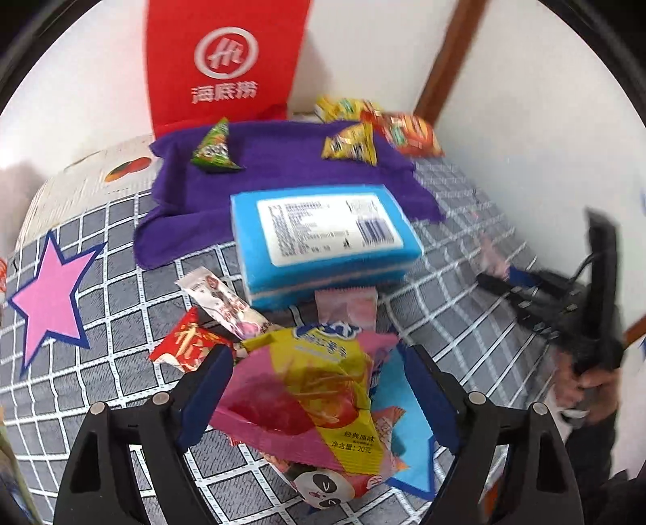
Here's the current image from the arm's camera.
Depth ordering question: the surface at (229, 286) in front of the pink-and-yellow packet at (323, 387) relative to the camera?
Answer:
no
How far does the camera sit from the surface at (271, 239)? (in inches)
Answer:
roughly 6.9 in
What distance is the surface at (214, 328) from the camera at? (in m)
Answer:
roughly 0.186 m
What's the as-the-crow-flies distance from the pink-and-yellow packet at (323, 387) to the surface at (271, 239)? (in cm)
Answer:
roughly 10.9 cm
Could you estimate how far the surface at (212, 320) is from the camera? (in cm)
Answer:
roughly 19.1 cm
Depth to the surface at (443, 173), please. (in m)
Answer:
roughly 0.435 m
